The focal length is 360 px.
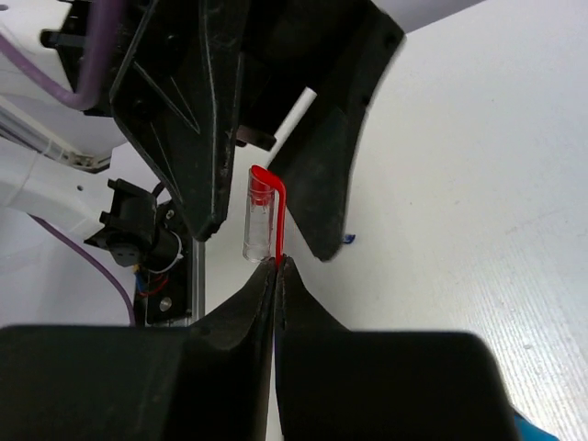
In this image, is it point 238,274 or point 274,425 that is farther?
point 238,274

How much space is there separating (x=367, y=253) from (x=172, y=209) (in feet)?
1.063

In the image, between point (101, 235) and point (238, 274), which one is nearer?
point (101, 235)

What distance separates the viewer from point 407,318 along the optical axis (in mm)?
385

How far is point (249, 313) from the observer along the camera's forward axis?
0.288 feet

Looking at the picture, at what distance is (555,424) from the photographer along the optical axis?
0.302m

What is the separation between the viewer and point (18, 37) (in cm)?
21.5

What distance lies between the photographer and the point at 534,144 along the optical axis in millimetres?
417

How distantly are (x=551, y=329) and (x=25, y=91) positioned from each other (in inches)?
18.67

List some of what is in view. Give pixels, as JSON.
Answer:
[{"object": "clear pen cap", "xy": [258, 220]}]

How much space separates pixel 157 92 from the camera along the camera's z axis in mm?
145

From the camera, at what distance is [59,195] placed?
37.2 centimetres

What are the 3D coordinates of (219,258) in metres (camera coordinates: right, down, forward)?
(-0.107, 0.047, 0.515)

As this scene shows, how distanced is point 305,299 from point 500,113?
466 millimetres

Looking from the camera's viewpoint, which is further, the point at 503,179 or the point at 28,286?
the point at 28,286

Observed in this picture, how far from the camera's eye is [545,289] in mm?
348

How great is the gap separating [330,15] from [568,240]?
0.345m

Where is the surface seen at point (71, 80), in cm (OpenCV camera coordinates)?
(-14.4, -9.4, 23.0)
